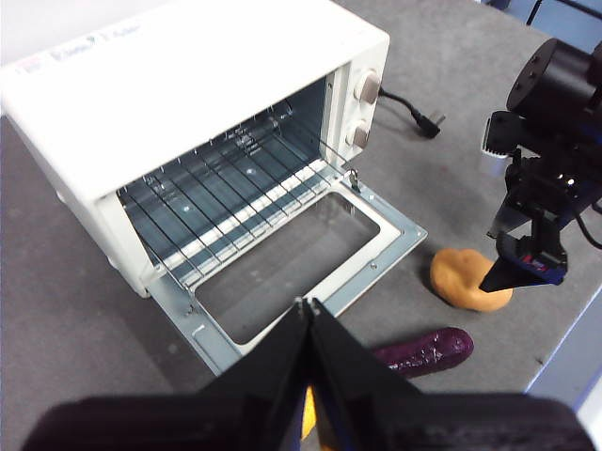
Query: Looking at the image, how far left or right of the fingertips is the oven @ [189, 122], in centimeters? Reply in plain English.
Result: Compared with the fingertips, the oven @ [189, 122] sits off to the side by 10.5 centimeters to the left.
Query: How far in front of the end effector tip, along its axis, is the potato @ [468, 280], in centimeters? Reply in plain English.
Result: To be level with the potato @ [468, 280], the gripper must still advance 31.7 centimeters.
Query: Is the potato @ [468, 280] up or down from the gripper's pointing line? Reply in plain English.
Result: For pointing at the potato @ [468, 280], the required vertical shift in the gripper frame is down.
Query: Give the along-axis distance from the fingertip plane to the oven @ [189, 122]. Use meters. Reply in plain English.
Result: Counting only the direction the gripper points, the oven @ [189, 122] is ahead of the jaw tips by 0.280 meters.
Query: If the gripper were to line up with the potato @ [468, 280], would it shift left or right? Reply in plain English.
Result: Measured against the claw, the potato @ [468, 280] lies right.
